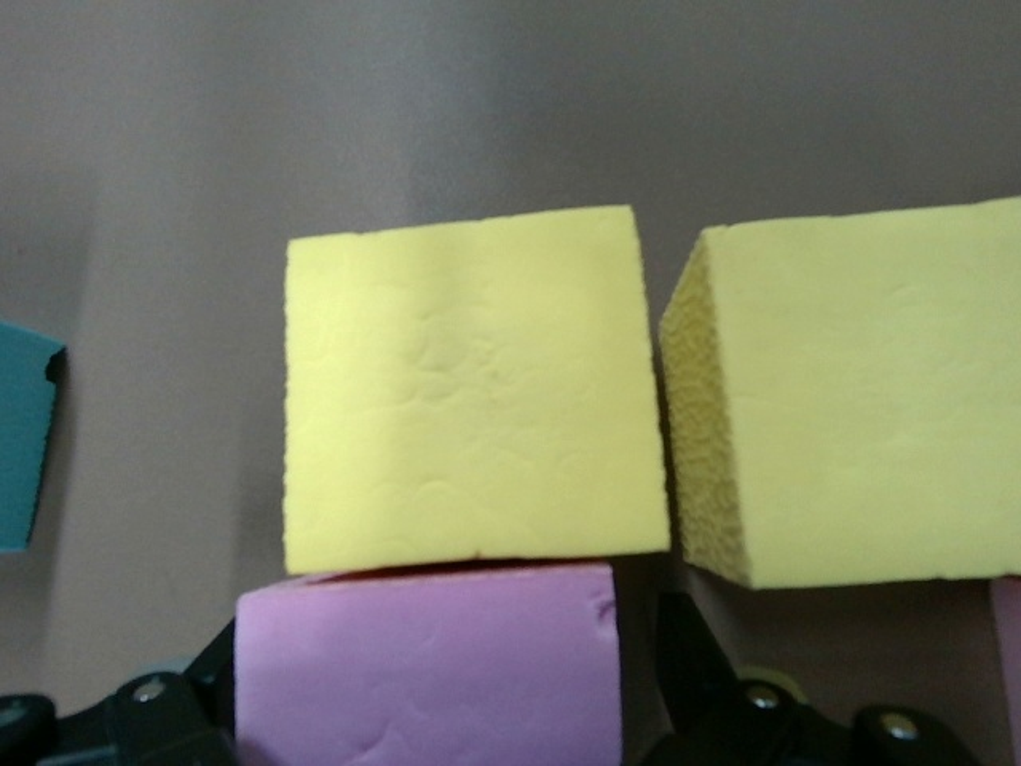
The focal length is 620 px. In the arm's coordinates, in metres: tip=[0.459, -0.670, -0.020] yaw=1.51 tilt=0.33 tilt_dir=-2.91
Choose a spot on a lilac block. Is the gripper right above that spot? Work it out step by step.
Lilac block: pixel (428, 661)
Going straight down, the gripper lands at: (476, 623)
Error right in the image ≈ 0.004 m
Error up in the image ≈ 0.004 m
Image right, in the arm's axes = (cos(yaw), sin(yaw)) = (cos(1.51), sin(1.51)) = (0.061, 0.998)
Image up, in the arm's axes = (-sin(yaw), cos(yaw)) = (-0.998, 0.061)
Move = error right × image right + error up × image up = 0.004 × (0.061, 0.998) + 0.004 × (-0.998, 0.061) = (-0.004, 0.004) m
Goal = tip + move = (0.459, -0.670) + (-0.004, 0.004) = (0.455, -0.666) m
Distance to move = √((-0.004)² + 0.004²) = 0.006 m
Lined up (within 0.02 m)? 0.006 < 0.02, so yes
